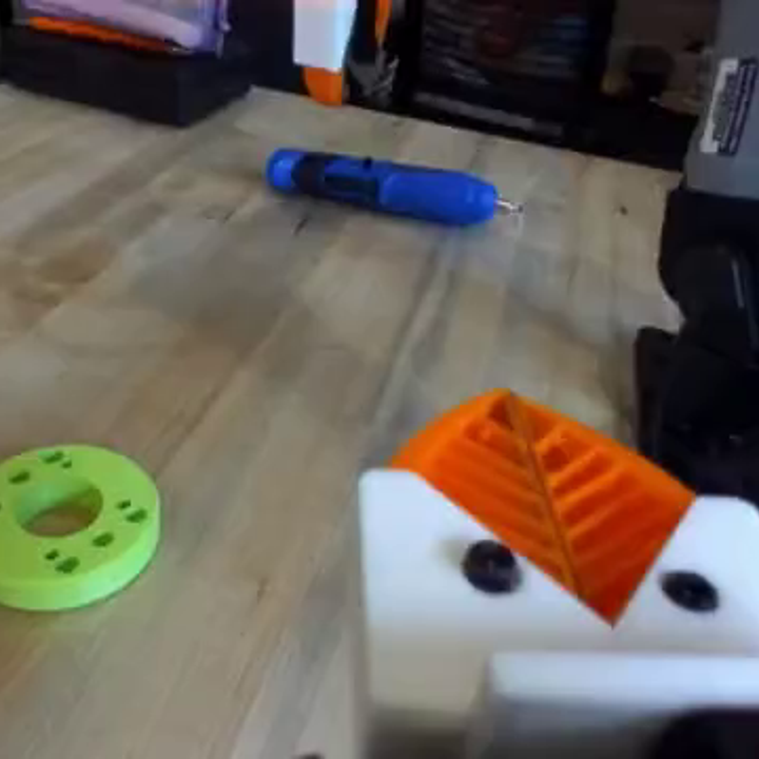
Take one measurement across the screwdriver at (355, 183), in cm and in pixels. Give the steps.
Actual size: about 24.7 cm
Edges: (265, 171), (520, 207)
Size in pixels = sqrt((520 - 265)^2 + (207 - 171)^2) = 258 px
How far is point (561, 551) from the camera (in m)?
0.118
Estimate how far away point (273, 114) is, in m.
0.887
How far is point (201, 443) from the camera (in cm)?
42.1
